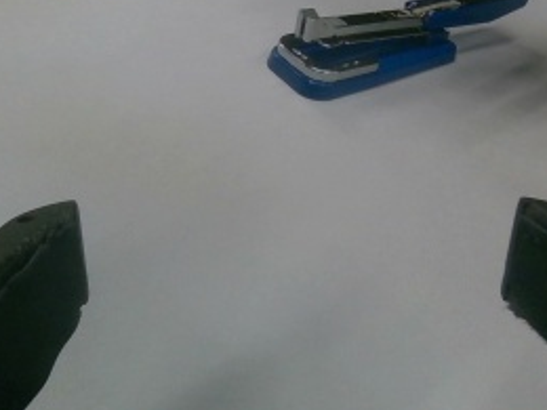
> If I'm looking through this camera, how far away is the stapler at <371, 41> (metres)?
0.284m
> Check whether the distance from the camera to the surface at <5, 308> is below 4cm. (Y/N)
N
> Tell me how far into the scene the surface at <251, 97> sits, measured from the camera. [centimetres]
26.4cm
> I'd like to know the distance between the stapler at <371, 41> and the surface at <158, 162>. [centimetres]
15.7cm
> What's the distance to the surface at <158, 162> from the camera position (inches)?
8.5in
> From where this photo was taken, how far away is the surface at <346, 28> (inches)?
10.8in
